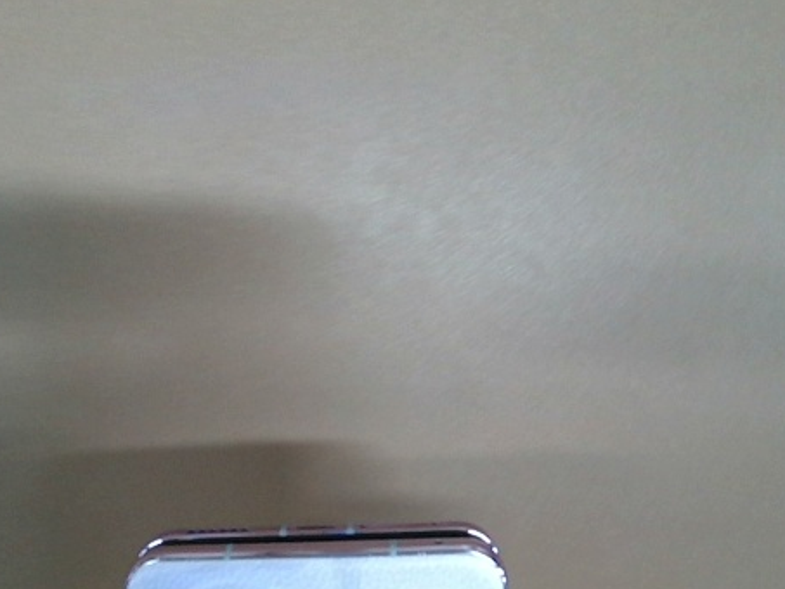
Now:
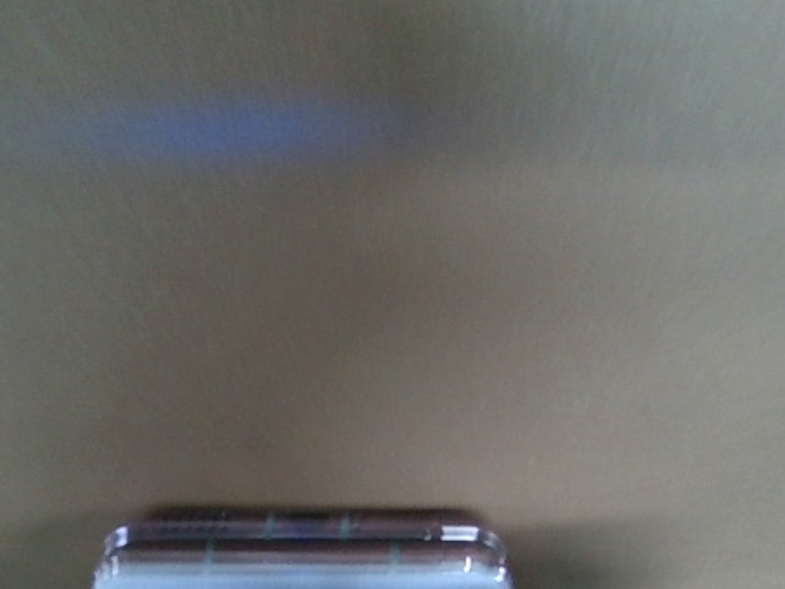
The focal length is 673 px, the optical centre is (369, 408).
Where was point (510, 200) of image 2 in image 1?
out of view
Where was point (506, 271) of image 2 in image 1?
out of view
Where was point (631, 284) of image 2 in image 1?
out of view
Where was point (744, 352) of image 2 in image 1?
out of view
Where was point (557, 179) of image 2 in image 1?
out of view
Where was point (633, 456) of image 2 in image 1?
out of view
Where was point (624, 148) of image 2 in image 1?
out of view
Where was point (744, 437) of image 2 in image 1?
out of view
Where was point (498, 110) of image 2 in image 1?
out of view
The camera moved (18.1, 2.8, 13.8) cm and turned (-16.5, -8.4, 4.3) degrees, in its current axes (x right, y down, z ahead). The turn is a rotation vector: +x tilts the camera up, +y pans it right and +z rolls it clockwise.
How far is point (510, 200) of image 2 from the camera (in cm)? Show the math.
Match in image 1: out of view, so can't triangulate
Depth ≈ 9.4 cm
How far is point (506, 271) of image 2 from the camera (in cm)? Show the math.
Match in image 1: out of view, so can't triangulate
Depth ≈ 9.9 cm
